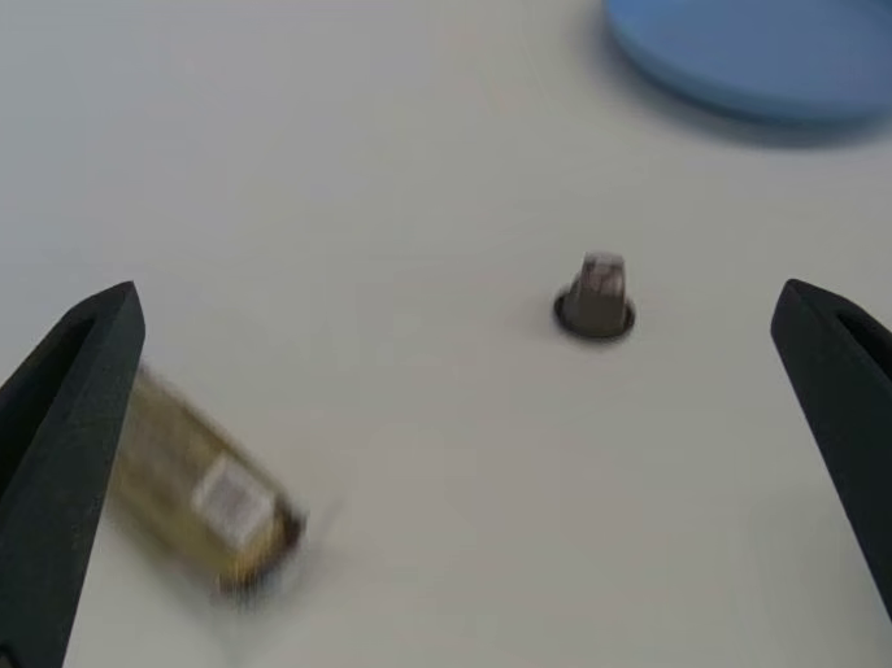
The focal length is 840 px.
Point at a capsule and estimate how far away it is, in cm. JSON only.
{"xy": [597, 297], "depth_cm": 34.3}
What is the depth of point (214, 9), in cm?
53.8
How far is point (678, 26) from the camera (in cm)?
51.2
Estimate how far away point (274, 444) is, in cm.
31.8
